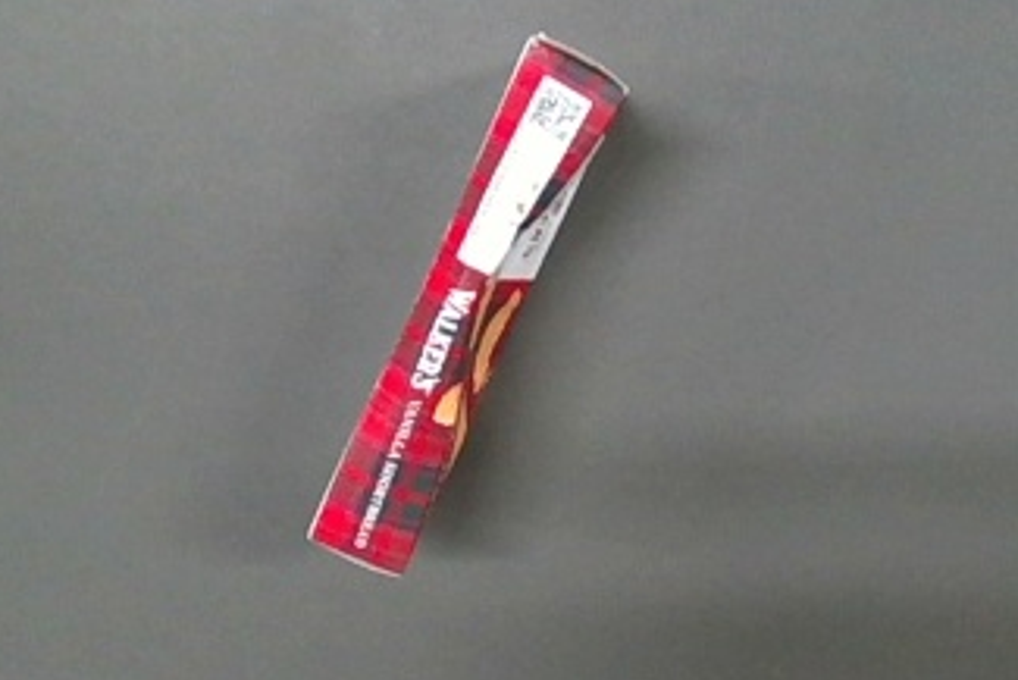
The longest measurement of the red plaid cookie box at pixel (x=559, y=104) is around 8.3 inches.
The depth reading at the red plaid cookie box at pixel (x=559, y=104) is 17.2 inches.
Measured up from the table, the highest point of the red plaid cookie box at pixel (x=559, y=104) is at 4.1 inches.
